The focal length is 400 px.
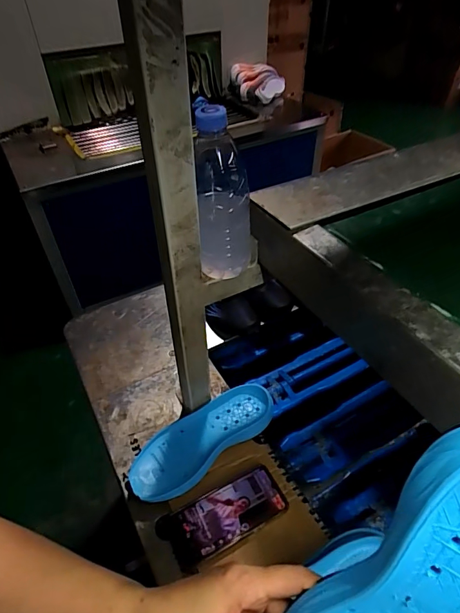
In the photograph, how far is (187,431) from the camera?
2.166ft

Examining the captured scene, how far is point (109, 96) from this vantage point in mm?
1729

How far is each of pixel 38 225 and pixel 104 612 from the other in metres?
1.53

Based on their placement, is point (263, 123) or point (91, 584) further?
point (263, 123)

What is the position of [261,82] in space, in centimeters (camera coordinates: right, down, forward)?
(14.2, -99.8, 178.3)

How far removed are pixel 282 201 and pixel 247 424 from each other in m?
0.37

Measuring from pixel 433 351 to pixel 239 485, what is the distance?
0.39 metres

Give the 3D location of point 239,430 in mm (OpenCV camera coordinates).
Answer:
(16, 202, 652)

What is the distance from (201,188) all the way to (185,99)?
0.462 feet

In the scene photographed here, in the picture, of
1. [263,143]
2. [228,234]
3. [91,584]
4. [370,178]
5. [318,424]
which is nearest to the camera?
[91,584]

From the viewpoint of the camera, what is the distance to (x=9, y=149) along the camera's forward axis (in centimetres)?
159.7

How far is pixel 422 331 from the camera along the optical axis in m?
0.33

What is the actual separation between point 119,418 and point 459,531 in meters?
0.59

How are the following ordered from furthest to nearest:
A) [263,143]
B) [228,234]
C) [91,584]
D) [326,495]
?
1. [263,143]
2. [326,495]
3. [228,234]
4. [91,584]

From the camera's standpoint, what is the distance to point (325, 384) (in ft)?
2.65

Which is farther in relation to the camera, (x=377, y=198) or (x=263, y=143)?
(x=263, y=143)

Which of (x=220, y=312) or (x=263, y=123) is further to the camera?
(x=263, y=123)

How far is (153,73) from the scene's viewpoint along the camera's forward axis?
0.33 meters

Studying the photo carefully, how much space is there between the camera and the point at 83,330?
865 mm

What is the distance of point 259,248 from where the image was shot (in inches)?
20.32

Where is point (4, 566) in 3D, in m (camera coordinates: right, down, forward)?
(-0.160, 0.184, 0.284)

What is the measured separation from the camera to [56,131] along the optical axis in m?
1.62

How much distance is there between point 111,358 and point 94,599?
22.05 inches
